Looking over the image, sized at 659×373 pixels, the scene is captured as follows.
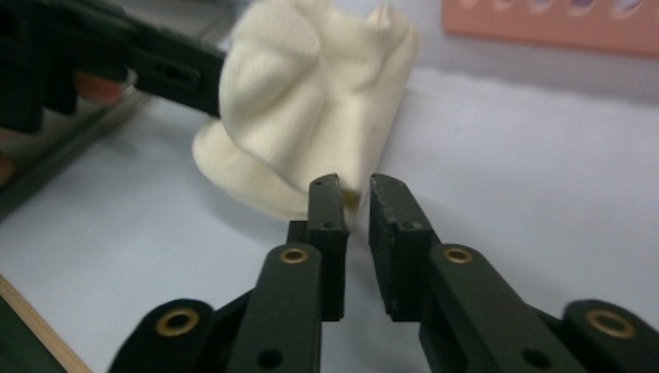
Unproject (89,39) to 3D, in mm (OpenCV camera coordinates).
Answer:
(-75, -46, 104)

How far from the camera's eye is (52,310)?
12.4 centimetres

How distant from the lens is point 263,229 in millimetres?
127

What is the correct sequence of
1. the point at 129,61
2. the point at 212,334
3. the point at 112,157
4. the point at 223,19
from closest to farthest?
1. the point at 212,334
2. the point at 129,61
3. the point at 112,157
4. the point at 223,19

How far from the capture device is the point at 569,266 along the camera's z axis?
99 millimetres

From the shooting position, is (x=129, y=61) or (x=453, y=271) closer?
(x=453, y=271)

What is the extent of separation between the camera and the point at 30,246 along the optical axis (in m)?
0.15

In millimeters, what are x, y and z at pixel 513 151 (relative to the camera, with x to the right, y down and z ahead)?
(70, -13, 127)

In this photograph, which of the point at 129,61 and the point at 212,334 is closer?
the point at 212,334

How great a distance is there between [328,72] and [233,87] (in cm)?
3.3

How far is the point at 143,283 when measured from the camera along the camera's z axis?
12.4 centimetres

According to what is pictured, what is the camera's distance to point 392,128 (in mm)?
147

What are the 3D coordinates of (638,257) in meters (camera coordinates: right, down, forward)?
(0.089, 0.020, 0.097)

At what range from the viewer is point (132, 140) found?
177 mm

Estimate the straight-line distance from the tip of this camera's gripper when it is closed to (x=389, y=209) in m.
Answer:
0.03

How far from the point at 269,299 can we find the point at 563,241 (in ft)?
0.31

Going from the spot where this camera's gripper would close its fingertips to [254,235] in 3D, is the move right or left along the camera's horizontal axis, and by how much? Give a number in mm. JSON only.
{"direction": "left", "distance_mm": 37}

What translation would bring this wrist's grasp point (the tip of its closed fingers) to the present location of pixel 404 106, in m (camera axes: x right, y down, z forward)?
(0.026, -0.043, 0.041)

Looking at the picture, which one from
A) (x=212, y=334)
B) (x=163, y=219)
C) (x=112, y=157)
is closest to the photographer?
(x=212, y=334)

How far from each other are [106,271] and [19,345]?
3.4 cm

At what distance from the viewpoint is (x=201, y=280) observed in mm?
120

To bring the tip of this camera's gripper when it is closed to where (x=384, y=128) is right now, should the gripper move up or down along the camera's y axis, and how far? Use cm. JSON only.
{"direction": "up", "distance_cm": 2.7}

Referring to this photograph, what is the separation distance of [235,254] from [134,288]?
1.55 inches

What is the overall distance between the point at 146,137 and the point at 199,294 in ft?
0.33

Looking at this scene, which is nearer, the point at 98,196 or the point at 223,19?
the point at 98,196

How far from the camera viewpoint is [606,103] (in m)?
0.13

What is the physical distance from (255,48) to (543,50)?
0.14 meters
